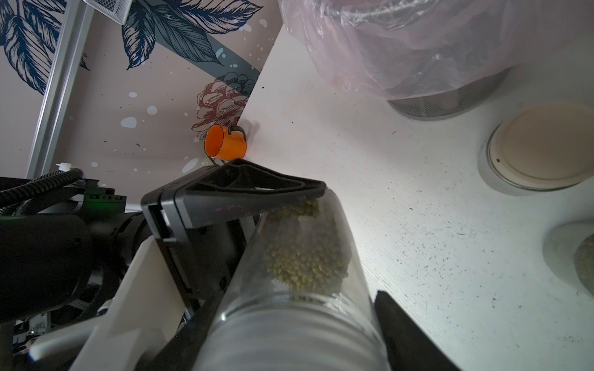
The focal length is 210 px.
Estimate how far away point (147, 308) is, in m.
0.099
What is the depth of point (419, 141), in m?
0.364
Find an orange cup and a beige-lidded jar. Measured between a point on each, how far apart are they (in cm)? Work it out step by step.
Orange cup: pixel (226, 146), depth ≈ 55.6 cm
Beige-lidded jar: pixel (543, 147), depth ≈ 20.1 cm
Difference across the image ≈ 43.1 cm
Depth difference = 55.6 − 20.1 = 35.5 cm
Straight-line distance = √(difference across the image² + depth difference²) = √(43.1² + 35.5²) = 55.8 cm
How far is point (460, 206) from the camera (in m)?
0.323
